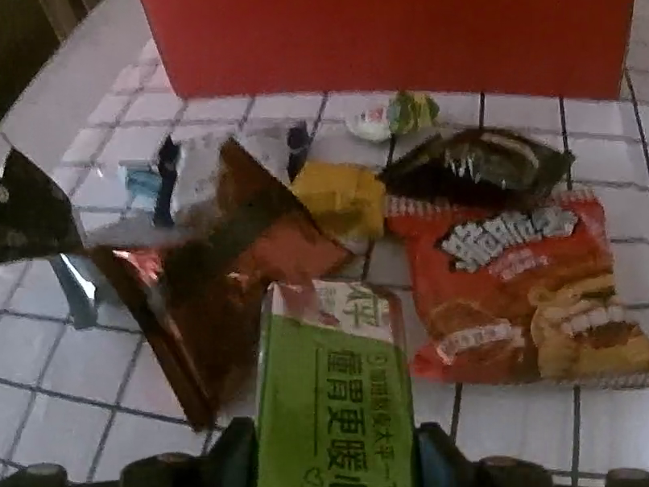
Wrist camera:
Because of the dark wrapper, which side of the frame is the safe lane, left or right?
left
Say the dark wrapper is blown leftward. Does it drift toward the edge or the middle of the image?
the middle
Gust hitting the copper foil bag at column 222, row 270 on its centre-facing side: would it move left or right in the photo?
left
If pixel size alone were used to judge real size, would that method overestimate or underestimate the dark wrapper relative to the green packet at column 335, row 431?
underestimate
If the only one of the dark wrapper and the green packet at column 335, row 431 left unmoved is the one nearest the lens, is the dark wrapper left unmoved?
no
